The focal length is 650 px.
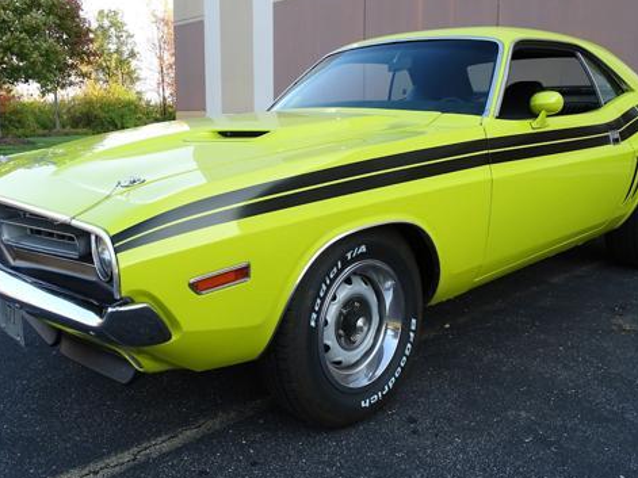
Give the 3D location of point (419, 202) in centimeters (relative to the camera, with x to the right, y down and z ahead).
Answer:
(40, -14, 255)

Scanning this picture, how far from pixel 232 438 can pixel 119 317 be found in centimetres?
80

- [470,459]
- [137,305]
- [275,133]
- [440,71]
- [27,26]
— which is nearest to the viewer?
[137,305]

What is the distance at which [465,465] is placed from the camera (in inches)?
88.7

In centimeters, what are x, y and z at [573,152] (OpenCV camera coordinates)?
(137, -47, 344)

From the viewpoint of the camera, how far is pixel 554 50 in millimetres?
3928

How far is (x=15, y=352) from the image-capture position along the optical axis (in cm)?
334

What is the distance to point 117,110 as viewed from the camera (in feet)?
86.5

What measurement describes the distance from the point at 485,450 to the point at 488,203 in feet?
3.50

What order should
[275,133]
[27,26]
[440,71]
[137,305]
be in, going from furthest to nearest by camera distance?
[27,26], [440,71], [275,133], [137,305]

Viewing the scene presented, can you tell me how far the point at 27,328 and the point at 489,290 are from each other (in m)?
2.78

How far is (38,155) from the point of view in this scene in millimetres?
2966

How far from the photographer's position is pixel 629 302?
394 cm

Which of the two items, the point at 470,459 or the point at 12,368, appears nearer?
the point at 470,459

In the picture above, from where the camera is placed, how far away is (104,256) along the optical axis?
1.96m

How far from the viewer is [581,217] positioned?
3.60 m

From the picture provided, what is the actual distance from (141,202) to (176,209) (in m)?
0.12

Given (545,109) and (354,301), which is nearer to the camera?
(354,301)

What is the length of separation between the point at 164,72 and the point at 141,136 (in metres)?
36.3

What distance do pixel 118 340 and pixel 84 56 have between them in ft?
73.4

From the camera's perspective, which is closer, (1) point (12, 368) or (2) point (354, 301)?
(2) point (354, 301)

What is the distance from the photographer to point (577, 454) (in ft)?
7.56

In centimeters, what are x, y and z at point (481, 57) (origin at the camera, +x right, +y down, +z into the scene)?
(85, -94, 334)
